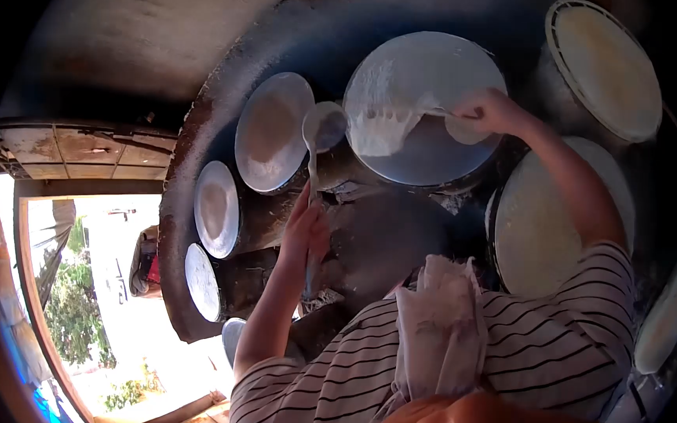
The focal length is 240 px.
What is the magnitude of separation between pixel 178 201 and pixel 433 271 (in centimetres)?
117.9

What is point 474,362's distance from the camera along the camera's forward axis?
0.141 meters

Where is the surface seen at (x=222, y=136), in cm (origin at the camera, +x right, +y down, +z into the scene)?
(-51.7, -33.0, 95.1)

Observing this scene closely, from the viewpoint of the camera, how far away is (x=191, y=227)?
1.202m

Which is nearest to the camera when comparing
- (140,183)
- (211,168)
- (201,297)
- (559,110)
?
(559,110)

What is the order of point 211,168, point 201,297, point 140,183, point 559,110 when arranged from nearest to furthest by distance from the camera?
point 559,110 < point 211,168 < point 201,297 < point 140,183

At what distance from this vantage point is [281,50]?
71.1 cm

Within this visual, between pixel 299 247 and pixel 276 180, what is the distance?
0.369m

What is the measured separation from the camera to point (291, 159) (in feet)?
2.073

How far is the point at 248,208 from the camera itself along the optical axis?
0.797m

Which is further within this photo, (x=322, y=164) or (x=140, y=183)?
(x=140, y=183)

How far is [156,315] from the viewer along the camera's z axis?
126.6 centimetres

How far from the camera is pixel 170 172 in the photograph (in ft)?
2.882

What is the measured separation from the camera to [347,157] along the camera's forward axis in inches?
29.91

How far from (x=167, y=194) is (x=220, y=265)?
0.446 meters

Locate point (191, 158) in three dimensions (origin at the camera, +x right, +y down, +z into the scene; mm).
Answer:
(-672, -241, 936)

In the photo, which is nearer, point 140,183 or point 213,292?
point 213,292

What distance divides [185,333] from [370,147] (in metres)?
1.447

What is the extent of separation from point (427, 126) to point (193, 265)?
3.692 ft

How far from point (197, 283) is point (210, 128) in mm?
714

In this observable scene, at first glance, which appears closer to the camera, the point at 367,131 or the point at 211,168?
the point at 367,131

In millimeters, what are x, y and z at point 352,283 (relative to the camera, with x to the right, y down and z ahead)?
(93, 492, 1602)

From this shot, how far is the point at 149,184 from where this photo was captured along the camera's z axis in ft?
6.459
